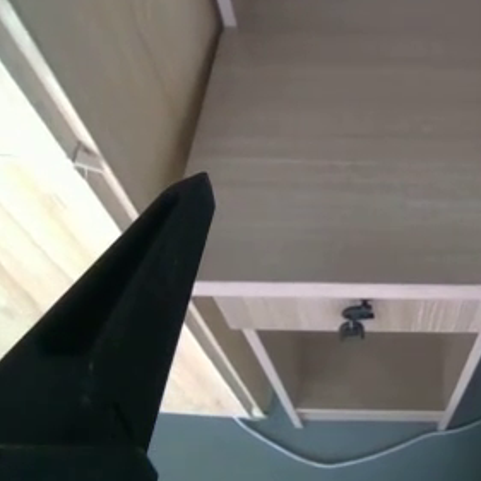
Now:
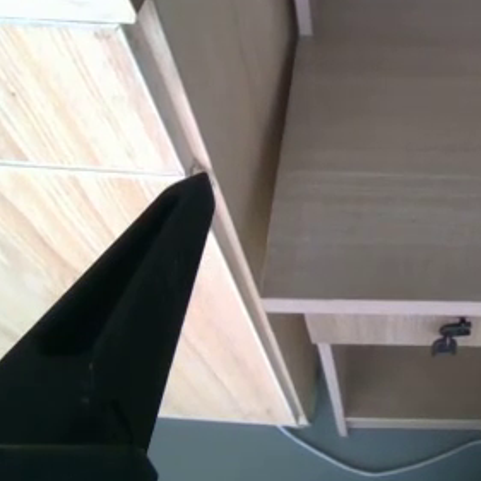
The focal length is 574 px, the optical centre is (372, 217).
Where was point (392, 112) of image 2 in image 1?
[308, 100]
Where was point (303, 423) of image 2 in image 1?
[258, 415]
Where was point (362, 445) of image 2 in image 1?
[316, 437]
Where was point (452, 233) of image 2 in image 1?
[354, 217]
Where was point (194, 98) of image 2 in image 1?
[68, 81]
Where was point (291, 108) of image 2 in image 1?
[208, 97]
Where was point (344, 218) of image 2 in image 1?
[249, 203]
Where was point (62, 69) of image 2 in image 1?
out of view
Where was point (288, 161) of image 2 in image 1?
[199, 149]
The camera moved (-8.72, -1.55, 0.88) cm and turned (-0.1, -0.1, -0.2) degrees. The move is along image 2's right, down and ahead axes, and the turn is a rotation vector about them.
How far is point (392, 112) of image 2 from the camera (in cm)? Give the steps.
In image 1: (308, 100)
Lens distortion: small
Without the rotation = (308, 100) rotated by (0.1, 0.1, 0.2) degrees = (309, 99)
Shift in x = 309 - 392 = -83 px
Pixels from centre = 309 - 372 = -63 px
Depth = (focal length * move right - pixels from centre * move ahead) / shift = (574 * (-8.72) - (-63) * 0.88) / (-83) = (-5005.28 - (-55.44)) / (-83) = -4949.84 / (-83) = 59.6 cm
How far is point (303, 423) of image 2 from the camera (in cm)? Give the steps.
In image 1: (258, 415)
Lens distortion: small
Without the rotation = (258, 415) rotated by (0.1, 0.1, 0.2) degrees = (258, 413)
Shift in x = 258 - 303 = -45 px
Pixels from centre = 258 - 372 = -114 px
Depth = (focal length * move right - pixels from centre * move ahead) / shift = (574 * (-8.72) - (-114) * 0.88) / (-45) = (-5005.28 - (-100.32)) / (-45) = -4904.96 / (-45) = 109.0 cm
